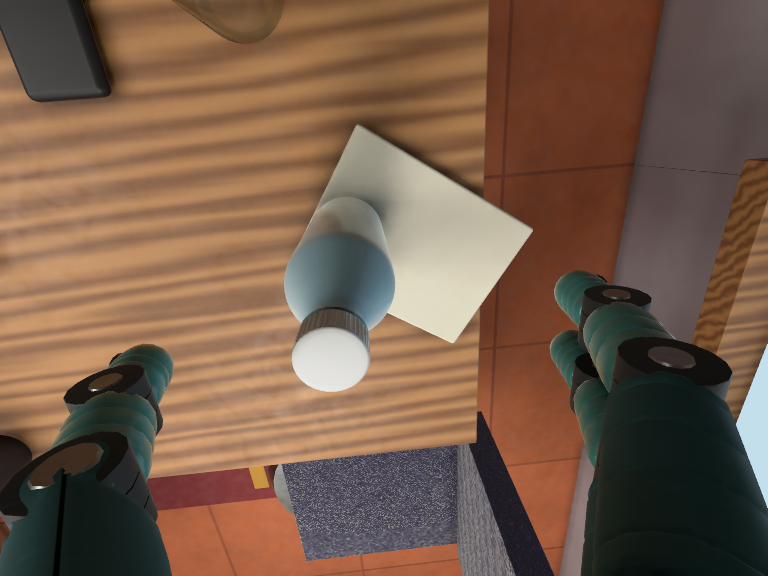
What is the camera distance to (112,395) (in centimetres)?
9.2

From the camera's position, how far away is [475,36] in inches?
11.98

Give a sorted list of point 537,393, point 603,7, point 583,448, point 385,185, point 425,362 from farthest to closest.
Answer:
point 583,448 > point 537,393 > point 603,7 > point 425,362 > point 385,185

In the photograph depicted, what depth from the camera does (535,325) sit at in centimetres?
128.3

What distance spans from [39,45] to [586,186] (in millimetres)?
1218

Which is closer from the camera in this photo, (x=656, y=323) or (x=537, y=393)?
(x=656, y=323)

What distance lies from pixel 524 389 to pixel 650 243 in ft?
2.183

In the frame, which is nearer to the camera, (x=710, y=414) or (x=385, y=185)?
(x=710, y=414)

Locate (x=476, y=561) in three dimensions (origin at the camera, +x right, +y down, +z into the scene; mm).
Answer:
(179, 530, 698)

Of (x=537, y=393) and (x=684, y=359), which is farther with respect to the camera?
(x=537, y=393)

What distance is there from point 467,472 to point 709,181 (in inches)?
34.57

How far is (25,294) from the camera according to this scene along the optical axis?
0.365m

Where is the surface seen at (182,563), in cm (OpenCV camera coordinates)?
(-92.5, 126.5, 165.4)

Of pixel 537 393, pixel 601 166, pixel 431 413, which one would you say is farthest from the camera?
pixel 537 393

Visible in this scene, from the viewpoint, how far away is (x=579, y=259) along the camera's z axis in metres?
1.196

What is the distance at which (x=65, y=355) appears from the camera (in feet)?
1.293

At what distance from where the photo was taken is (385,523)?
2.824 ft

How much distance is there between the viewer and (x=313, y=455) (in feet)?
1.550

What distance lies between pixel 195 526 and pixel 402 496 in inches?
49.75

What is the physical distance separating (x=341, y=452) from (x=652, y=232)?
1.076m

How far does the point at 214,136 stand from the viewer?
0.321 m

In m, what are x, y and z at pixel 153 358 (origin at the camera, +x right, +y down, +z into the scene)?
(-0.074, 0.023, 0.115)

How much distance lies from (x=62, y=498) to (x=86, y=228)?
376 millimetres
